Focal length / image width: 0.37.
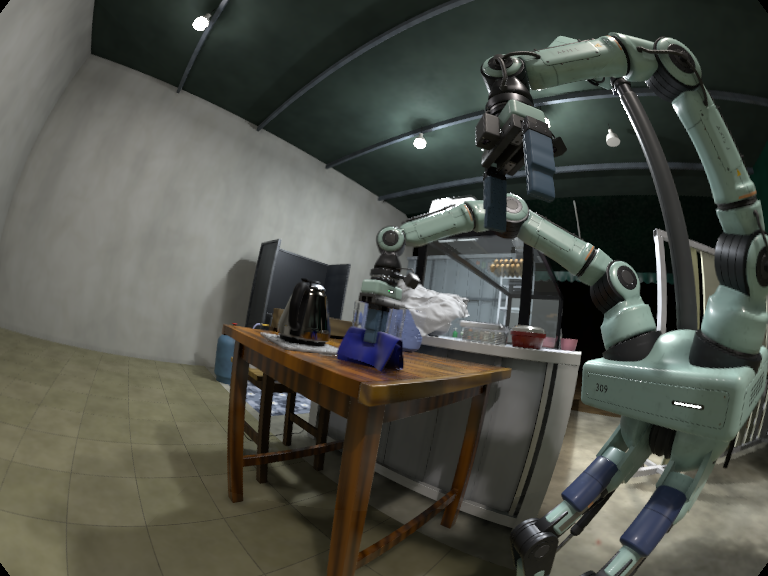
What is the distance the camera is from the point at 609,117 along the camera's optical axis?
178.0 centimetres

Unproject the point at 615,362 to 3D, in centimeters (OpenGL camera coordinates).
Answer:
(46.4, -14.9, -42.4)

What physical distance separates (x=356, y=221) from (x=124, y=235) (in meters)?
3.312

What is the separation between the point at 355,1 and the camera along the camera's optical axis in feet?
4.306

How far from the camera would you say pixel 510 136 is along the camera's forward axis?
26.6 centimetres

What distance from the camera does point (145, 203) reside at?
6.902ft

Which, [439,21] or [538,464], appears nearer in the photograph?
[538,464]

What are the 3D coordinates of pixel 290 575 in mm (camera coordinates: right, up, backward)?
(-278, -853, -500)

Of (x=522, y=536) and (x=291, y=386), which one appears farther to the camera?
(x=291, y=386)

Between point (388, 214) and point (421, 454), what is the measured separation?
14.382 feet

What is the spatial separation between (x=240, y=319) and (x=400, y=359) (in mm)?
2986

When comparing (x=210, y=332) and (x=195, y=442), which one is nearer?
(x=195, y=442)

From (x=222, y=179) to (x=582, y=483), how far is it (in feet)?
12.062

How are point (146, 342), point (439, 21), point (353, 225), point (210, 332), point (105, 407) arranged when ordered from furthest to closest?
point (353, 225)
point (210, 332)
point (146, 342)
point (439, 21)
point (105, 407)

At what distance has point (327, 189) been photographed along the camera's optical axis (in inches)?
155.71

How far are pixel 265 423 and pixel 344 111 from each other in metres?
3.002

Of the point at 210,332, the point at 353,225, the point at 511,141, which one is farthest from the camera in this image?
the point at 353,225

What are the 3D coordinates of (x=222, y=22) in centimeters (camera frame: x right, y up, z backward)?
(-137.6, 226.3, -137.5)

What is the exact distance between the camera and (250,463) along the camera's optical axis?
34.41 inches

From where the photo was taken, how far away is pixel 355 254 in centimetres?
444.1

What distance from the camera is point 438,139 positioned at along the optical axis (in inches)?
116.70

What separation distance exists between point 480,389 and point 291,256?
2877 millimetres

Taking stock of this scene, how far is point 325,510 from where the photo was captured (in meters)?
0.903
